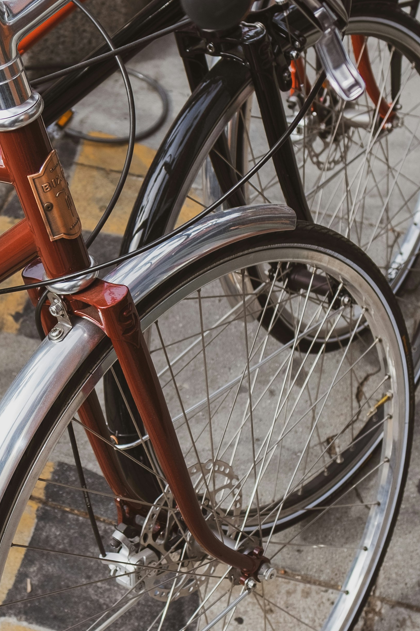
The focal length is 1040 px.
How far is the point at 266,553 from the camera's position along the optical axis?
7.86ft

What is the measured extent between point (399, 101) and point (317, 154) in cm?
29

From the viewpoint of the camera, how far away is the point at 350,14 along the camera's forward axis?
1.97 metres

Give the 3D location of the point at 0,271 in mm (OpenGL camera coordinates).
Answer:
(-350, 73, -1713)

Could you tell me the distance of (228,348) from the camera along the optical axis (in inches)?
102

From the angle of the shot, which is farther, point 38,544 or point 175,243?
point 38,544

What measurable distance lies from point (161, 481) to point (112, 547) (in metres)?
0.18

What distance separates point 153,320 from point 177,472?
0.25 meters

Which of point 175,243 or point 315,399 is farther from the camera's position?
point 315,399

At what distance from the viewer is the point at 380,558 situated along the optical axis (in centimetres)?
223

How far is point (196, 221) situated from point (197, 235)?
0.03 meters

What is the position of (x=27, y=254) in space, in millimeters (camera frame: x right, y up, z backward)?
(-303, 101, -1708)

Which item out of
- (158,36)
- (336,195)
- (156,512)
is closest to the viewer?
(158,36)

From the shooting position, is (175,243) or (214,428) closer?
(175,243)

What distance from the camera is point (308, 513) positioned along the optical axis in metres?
2.40

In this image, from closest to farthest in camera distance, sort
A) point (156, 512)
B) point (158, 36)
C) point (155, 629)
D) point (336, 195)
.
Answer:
point (158, 36)
point (156, 512)
point (155, 629)
point (336, 195)

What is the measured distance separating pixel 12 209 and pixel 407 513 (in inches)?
57.8

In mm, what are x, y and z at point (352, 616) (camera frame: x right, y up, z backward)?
(295, -624, -2192)

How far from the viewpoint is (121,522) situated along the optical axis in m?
1.85

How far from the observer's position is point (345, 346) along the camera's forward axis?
2.67 metres

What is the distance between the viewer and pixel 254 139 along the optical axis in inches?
124

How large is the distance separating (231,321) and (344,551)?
600 millimetres

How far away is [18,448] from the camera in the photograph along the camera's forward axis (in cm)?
139
